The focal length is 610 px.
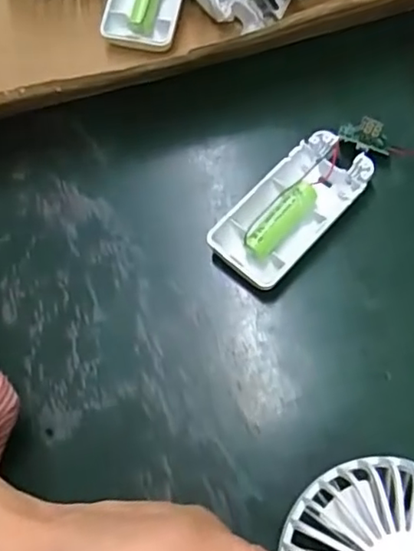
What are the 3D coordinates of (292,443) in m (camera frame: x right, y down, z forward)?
(0.040, 0.079, 0.285)

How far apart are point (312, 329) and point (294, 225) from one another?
0.183ft

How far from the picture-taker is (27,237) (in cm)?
34.9

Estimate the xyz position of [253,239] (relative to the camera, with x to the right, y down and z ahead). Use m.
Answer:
(0.024, -0.018, 0.313)

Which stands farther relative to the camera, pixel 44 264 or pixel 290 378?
pixel 44 264

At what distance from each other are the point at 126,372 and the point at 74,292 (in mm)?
53

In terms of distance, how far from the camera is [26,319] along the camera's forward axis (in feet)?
1.07

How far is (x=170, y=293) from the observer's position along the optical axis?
1.066 feet

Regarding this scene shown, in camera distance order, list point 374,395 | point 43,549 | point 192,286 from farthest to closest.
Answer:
point 192,286, point 374,395, point 43,549

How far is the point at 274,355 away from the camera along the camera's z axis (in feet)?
0.99

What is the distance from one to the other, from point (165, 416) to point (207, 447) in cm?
2.6

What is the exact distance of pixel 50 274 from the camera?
33.6 centimetres

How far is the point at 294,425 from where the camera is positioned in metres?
0.29

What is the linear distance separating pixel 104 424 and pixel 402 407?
0.14m

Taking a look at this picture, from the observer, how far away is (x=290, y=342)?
0.30 m

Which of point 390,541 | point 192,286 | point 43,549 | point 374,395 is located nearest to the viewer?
point 43,549

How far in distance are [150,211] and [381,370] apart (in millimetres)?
152

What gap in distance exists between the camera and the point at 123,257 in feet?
1.09

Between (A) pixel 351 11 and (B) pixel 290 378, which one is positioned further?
(A) pixel 351 11

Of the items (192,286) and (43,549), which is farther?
(192,286)

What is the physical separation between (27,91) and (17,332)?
128 mm

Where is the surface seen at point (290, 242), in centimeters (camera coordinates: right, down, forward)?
(4.4, -1.7, 31.5)

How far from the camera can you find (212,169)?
0.35 m
